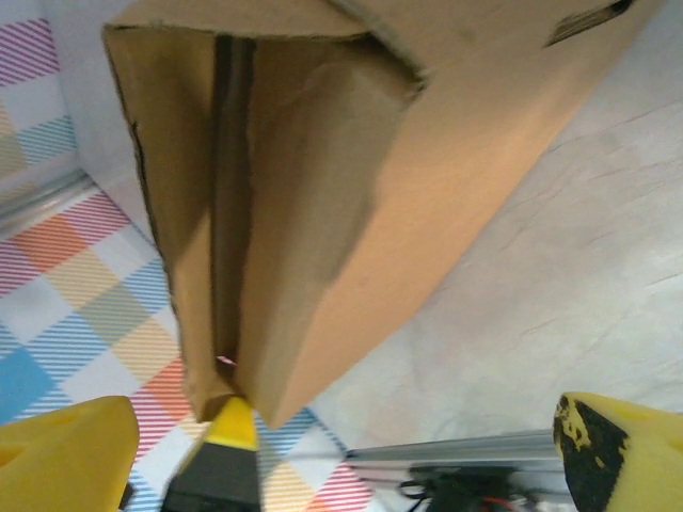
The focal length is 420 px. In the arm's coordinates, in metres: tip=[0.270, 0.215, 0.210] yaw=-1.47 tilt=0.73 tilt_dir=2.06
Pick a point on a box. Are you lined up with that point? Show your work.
Box: pixel (320, 160)
Spot straight below the gripper: (593, 124)
Offset right in the image ≈ -0.039 m
Offset up in the image ≈ 0.034 m, ignoring height (the point only appears below the landing spot because of the viewpoint)
Image right, in the arm's axes = (cos(yaw), sin(yaw)) = (cos(-1.47), sin(-1.47)) = (0.101, -0.995)
Image up, in the arm's axes = (-sin(yaw), cos(yaw)) = (0.995, 0.101)
Move = offset right × image right + offset up × image up = -0.039 × (0.101, -0.995) + 0.034 × (0.995, 0.101) = (0.030, 0.042) m
Target = tip + move = (0.270, 0.215) + (0.030, 0.042) = (0.300, 0.257) m
Distance to move = √(0.030² + 0.042²) = 0.052 m
Lined up (within 0.02 m)? 0.052 ≥ 0.02, so no
